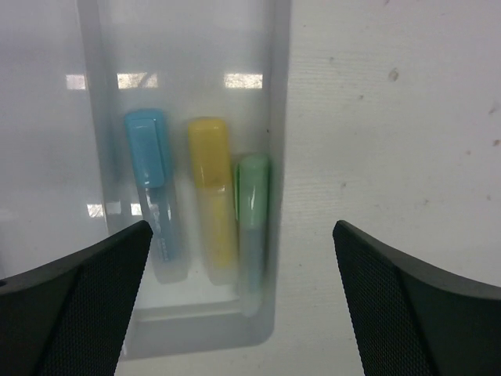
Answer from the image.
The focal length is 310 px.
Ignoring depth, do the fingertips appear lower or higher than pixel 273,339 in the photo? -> In the photo, the fingertips appear higher than pixel 273,339.
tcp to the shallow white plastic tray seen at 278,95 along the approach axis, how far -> 9.6 cm in the pointing direction.
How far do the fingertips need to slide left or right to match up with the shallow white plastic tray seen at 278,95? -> Should be 2.3 cm to the right.
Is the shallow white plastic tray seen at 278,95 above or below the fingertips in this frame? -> In the frame, the shallow white plastic tray seen at 278,95 is above the fingertips.
